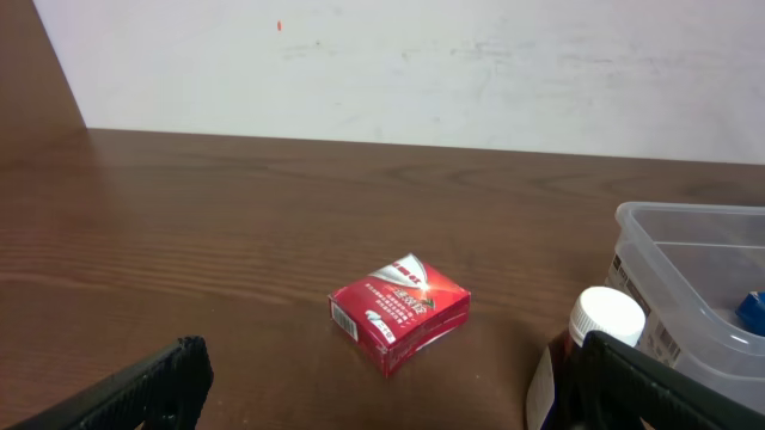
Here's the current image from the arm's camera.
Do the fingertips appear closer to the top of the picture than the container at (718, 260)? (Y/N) N.
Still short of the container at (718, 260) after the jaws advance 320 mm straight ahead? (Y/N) N
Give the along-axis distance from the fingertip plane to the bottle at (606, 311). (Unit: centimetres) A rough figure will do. Roughly 7 cm.
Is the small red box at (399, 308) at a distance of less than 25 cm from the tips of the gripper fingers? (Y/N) Y
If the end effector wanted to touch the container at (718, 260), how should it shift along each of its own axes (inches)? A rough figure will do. It's 11 in right, 4 in down and 8 in forward in the gripper's frame.
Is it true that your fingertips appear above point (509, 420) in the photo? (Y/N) Y.
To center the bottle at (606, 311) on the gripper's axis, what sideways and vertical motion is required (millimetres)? In gripper coordinates, pointing the fingers straight at the bottle at (606, 311) calls for a shift of 106 mm right and 49 mm down.
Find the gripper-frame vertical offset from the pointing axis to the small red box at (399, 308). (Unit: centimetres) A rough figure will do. Go 11 cm down.
